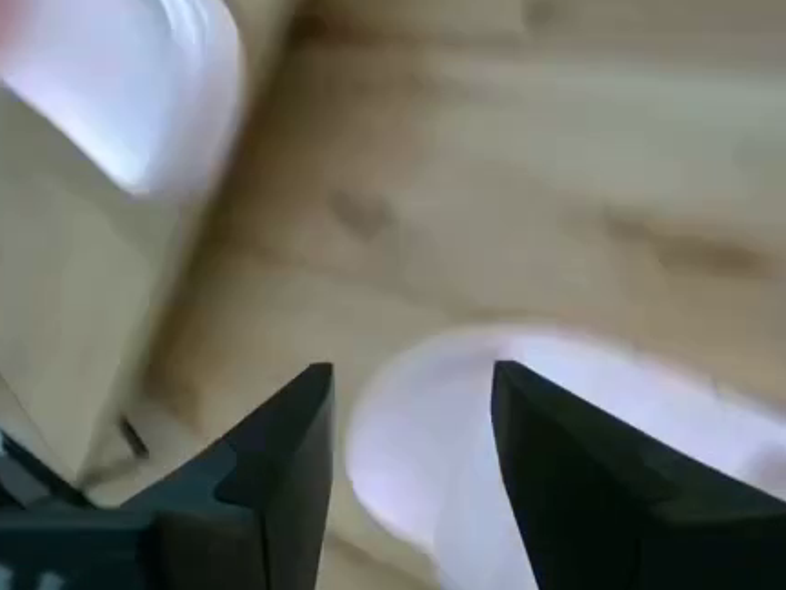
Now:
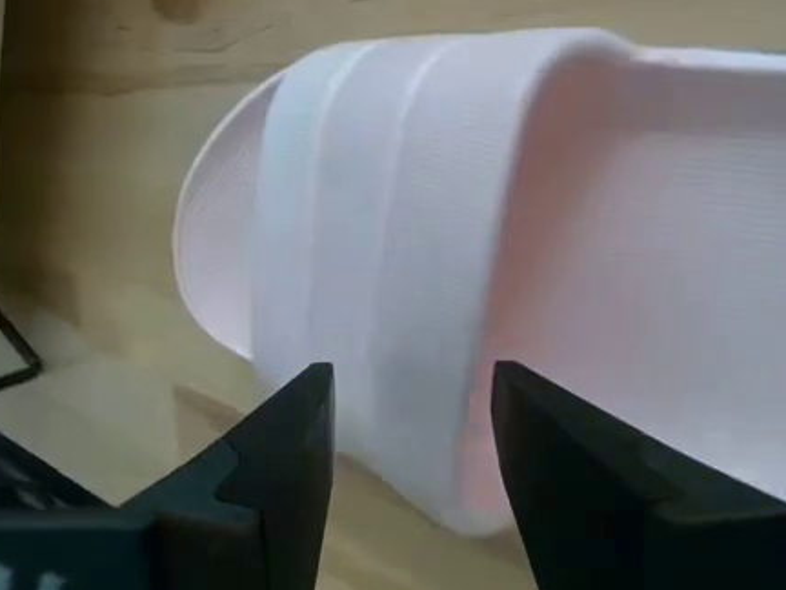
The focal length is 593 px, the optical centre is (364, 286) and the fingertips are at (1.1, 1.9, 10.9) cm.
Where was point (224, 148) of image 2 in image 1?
[403, 371]
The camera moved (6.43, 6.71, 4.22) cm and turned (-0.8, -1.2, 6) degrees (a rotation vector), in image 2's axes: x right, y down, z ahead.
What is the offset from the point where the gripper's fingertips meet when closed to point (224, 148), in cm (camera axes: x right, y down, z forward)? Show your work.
Same point in image 1: (403, 371)
Lens distortion: small
Without the rotation = (403, 371) rotated by (0.8, 1.2, -6) degrees = (424, 358)
Disparity in y = 358 - 148 = 210 px
Pixels from centre = 358 - 286 = 72 px
Depth = (focal length * move down - pixels from centre * move ahead) / disparity = (593 * 6.71 - 72 * 4.22) / 210 = (3979.03 - 303.84) / 210 = 3675.19 / 210 = 17.5 cm
Right of the camera = (x - centre x) * depth / focal length = (224 - 364) * 17.5 / 593 = -4.1 cm
Down from the camera = (y - centre y) * depth / focal length = (148 - 286) * 17.5 / 593 = -4.1 cm
From the fingertips = (right, down, depth) - fingertips = (-4.1, -4.1, 17.5) - (1.1, 1.9, 10.9) = (-5.2, -6.0, 6.6) cm
Between the fingers? no
